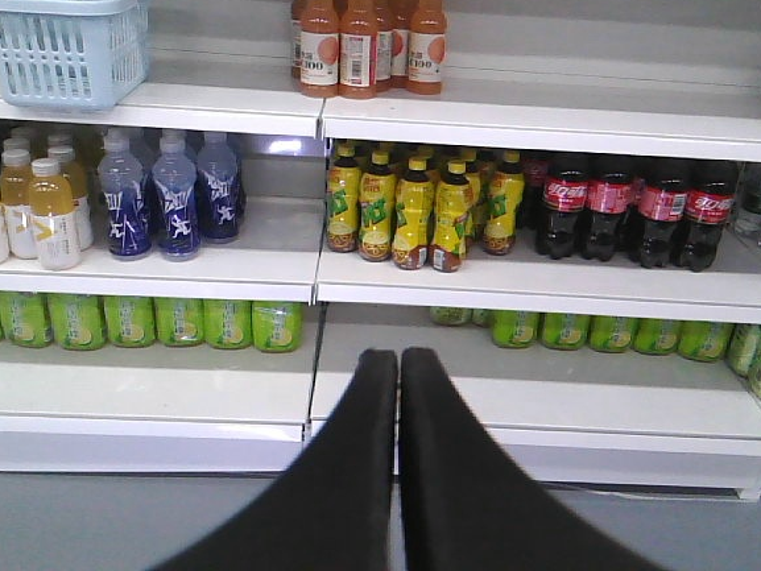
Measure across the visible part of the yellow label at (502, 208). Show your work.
Physical size ≈ 12.9 cm
Endpoints: (496, 238), (509, 175)
Size in pixels = √((509 - 496)² + (238 - 175)²) = 64 px
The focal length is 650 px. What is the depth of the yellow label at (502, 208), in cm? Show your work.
Depth = focal length × physical size / size in pixels = 650 × 12.9 / 64 = 131.0 cm
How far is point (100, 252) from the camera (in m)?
1.178
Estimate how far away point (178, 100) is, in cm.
102.3
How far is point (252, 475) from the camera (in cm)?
127.9
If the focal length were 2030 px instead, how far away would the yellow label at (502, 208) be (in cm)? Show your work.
Depth = focal length × physical size / size in pixels = 2030 × 12.9 / 64 = 409.2 cm
